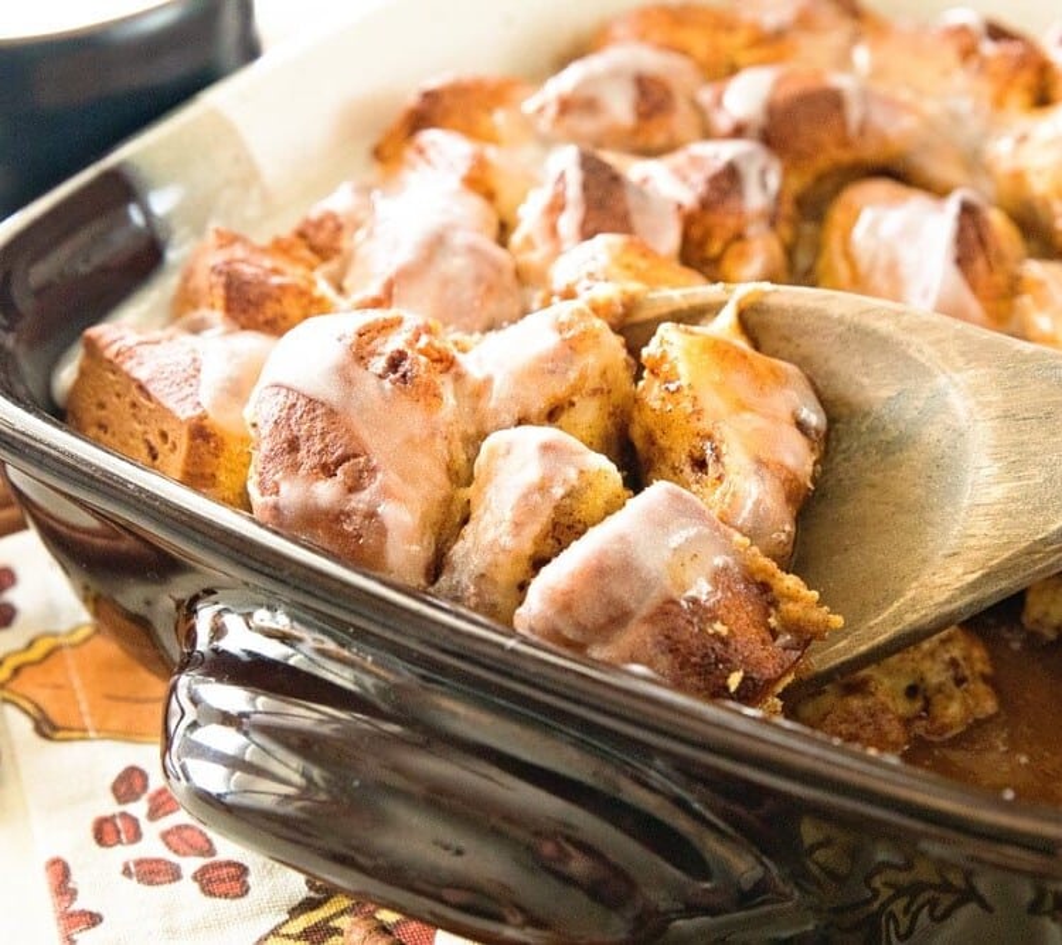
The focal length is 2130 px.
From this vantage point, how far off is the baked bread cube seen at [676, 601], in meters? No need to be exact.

0.28 meters

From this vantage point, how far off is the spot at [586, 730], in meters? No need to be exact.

0.26 meters

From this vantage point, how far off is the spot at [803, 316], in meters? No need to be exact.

0.33 meters

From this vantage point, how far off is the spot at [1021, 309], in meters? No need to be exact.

0.37 meters

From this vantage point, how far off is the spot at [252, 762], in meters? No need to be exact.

0.27 meters

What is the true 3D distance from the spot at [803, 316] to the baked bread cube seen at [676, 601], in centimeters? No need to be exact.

7 centimeters

